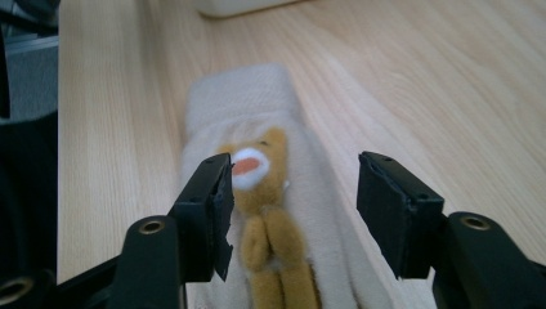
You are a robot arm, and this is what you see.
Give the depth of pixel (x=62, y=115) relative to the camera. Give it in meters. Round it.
I'd say 0.22 m.
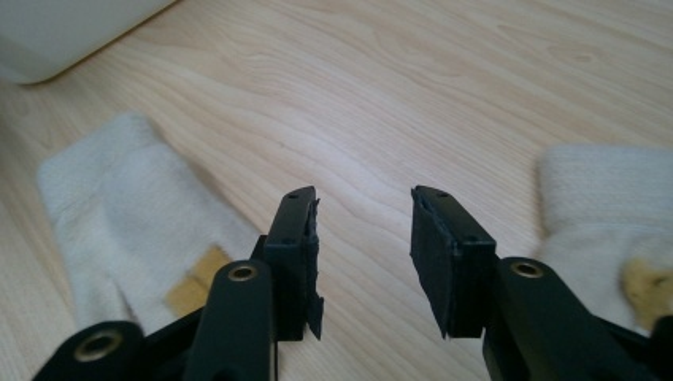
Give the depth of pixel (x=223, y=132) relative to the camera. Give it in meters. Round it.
I'd say 0.24 m.
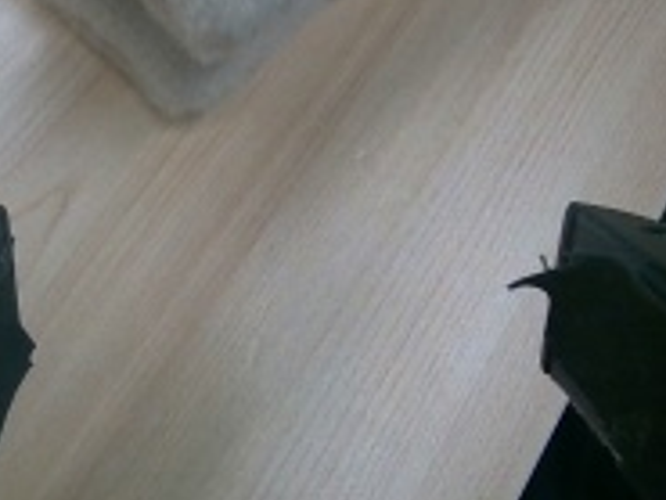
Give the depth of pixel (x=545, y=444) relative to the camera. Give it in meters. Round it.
I'd say 0.19 m.
